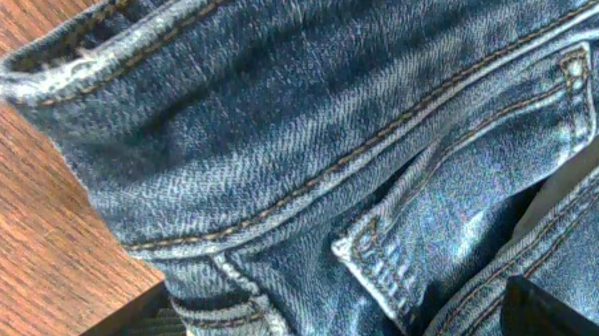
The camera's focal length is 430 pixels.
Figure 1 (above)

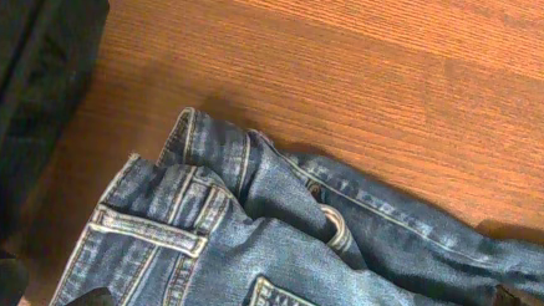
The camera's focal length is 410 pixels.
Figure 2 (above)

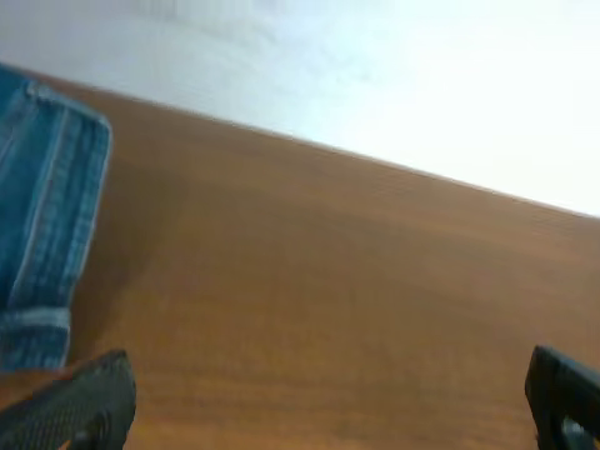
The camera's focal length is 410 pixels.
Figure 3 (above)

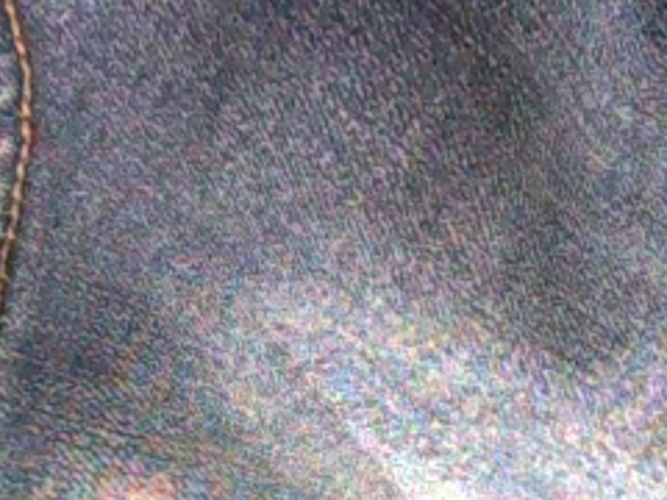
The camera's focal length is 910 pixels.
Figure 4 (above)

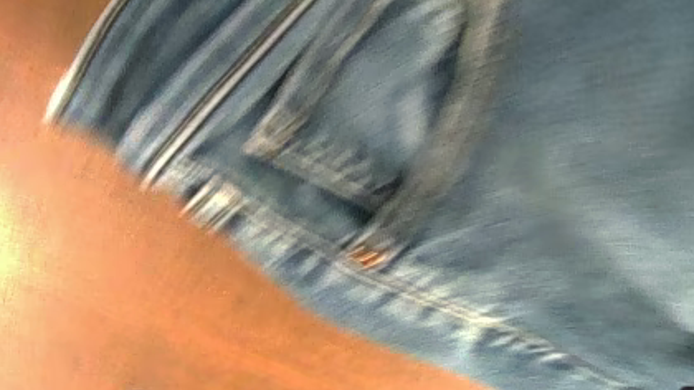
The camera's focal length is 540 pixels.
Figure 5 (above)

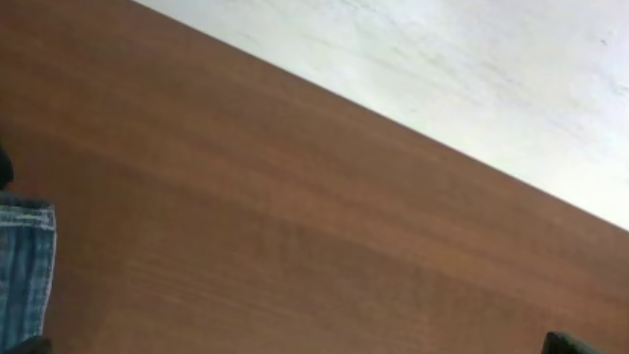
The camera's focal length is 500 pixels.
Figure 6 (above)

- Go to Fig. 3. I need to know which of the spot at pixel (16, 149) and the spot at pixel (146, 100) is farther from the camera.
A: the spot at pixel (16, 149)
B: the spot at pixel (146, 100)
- B
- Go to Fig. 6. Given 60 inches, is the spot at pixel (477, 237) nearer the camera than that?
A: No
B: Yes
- B
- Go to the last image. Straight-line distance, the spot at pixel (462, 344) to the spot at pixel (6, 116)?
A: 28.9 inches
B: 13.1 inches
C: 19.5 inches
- C
